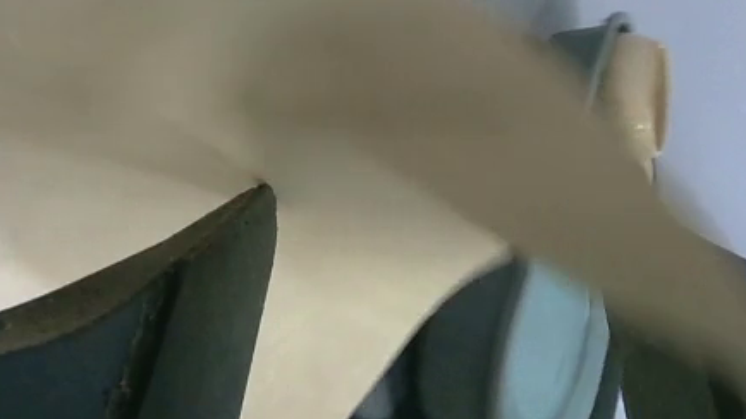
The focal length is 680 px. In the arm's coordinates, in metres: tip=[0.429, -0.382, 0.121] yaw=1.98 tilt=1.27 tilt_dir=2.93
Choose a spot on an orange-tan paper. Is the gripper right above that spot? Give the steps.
Orange-tan paper: at (97, 21)
Where the gripper would land: (304, 196)
Error right in the image ~ -0.014 m
Error up in the image ~ 0.046 m
Image right, in the arm's axes = (cos(yaw), sin(yaw)) = (cos(1.98), sin(1.98)) = (-0.398, 0.917)
Image up, in the arm's axes = (-sin(yaw), cos(yaw)) = (-0.917, -0.398)
Move = error right * image right + error up * image up = -0.014 * (-0.398, 0.917) + 0.046 * (-0.917, -0.398) = (-0.037, -0.031) m
New position = tip + move = (0.429, -0.382) + (-0.037, -0.031) = (0.392, -0.413) m
Length of the move = sqrt((-0.037)**2 + (-0.031)**2) = 0.048 m
Lined up (within 0.02 m)? 0.048 >= 0.02, so no
